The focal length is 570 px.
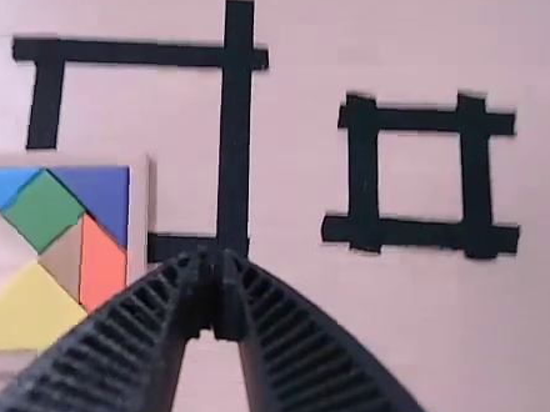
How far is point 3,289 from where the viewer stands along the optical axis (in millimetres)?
320

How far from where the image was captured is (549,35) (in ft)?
1.258

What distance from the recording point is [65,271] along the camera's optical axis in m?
0.323

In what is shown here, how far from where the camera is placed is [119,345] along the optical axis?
0.097 meters

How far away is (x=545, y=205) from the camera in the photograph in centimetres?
35.7

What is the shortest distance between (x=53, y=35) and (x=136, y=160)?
10.8 centimetres

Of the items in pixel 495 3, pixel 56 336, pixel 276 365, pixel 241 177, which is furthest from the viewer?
pixel 495 3

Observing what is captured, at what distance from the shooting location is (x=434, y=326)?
337mm

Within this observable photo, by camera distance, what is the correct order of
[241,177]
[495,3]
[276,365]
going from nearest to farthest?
[276,365]
[241,177]
[495,3]

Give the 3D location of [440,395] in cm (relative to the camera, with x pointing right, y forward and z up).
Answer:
(9.2, 32.8, -10.5)

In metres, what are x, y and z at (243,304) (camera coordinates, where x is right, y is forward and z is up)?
(-0.006, 0.111, -0.019)

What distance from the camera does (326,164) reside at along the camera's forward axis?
35.6 cm

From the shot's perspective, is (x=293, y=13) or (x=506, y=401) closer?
(x=506, y=401)

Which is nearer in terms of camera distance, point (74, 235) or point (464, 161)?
point (74, 235)

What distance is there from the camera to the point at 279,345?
99mm

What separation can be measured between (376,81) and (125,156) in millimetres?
168

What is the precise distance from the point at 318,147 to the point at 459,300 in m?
0.123

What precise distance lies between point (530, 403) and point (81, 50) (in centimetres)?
34.4

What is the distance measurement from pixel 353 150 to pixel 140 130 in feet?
0.443

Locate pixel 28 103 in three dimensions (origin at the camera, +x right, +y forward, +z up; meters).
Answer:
(-0.157, 0.354, 0.066)

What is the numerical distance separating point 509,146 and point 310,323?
0.303m

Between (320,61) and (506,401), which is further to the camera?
(320,61)

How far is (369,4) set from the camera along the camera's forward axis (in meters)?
0.382
